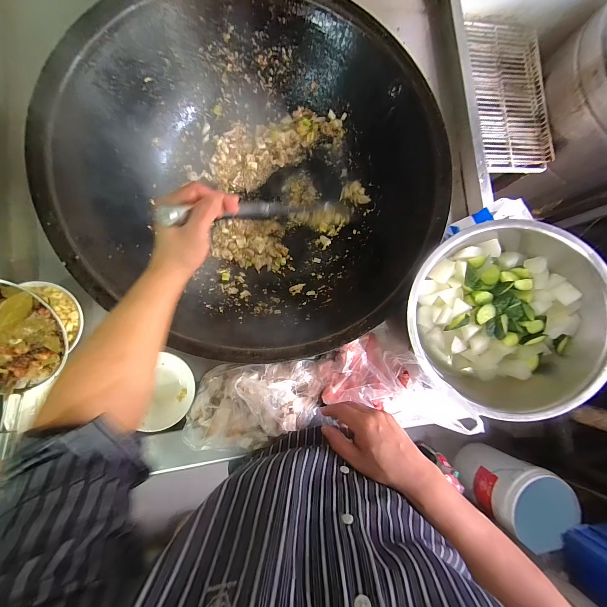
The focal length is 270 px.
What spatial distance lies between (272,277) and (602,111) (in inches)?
43.73

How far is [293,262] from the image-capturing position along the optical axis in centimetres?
79.8

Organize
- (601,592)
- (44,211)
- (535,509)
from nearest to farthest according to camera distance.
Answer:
(44,211), (601,592), (535,509)

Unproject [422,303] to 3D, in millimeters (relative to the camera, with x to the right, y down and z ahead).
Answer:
(273, 0, 626)

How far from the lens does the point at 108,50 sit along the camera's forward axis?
21.85 inches

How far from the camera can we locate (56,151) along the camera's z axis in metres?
0.521

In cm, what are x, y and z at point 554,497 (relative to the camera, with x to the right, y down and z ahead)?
(95.9, 74.2, 104.1)

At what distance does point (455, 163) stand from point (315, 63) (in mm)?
443

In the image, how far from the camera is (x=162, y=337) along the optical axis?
0.349m

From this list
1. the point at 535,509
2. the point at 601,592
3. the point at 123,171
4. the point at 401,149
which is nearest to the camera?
the point at 123,171

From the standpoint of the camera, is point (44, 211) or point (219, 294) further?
point (219, 294)

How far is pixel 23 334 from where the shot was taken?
1.396 feet

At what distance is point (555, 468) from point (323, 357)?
1640 millimetres

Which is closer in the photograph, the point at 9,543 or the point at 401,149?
the point at 9,543

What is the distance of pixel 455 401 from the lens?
1.553ft

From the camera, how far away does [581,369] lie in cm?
53.6

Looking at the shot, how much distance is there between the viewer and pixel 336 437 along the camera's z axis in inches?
14.67

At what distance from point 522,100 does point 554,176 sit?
0.999 ft

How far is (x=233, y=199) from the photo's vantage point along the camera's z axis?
37.2cm

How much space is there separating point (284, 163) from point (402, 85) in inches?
13.81

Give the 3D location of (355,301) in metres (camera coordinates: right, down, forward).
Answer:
(0.121, -0.005, 0.635)

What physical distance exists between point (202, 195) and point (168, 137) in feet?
1.746

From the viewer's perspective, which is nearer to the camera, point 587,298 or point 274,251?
point 587,298
